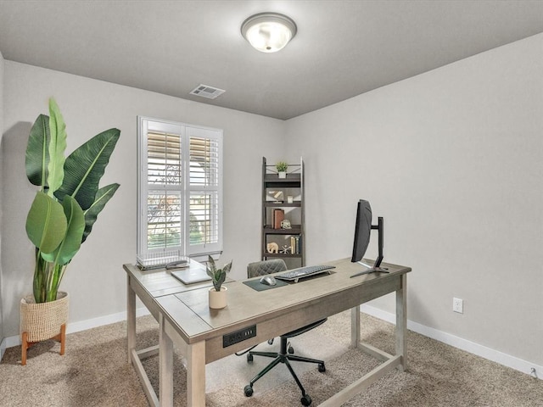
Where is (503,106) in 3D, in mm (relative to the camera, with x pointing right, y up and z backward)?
(1904, 797, -2391)

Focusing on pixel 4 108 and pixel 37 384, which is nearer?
pixel 37 384

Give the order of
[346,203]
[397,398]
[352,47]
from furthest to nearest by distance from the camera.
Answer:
[346,203] > [352,47] > [397,398]

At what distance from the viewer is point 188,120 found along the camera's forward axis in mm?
3684

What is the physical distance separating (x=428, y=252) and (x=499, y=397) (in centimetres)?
123

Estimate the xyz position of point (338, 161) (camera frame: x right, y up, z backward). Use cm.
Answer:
(86, 54, -378)

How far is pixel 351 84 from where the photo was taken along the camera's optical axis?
3.17 metres

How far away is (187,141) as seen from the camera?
11.9ft

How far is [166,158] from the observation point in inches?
137

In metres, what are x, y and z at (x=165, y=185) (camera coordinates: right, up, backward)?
(-1.26, 0.22, -3.45)

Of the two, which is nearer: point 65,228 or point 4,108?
point 65,228

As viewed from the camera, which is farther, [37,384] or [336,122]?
[336,122]

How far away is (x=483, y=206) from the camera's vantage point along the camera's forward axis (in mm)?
2521

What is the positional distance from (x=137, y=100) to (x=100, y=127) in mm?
516

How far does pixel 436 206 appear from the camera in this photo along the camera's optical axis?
2832mm

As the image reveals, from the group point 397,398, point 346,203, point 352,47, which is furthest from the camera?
point 346,203

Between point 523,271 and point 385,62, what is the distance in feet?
6.85

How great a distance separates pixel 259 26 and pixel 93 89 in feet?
6.69

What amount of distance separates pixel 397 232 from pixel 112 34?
315 cm

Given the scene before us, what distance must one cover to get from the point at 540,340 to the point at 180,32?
11.8 ft

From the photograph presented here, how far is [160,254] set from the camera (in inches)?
107

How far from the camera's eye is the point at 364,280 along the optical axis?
2045 mm

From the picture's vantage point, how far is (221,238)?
391 cm
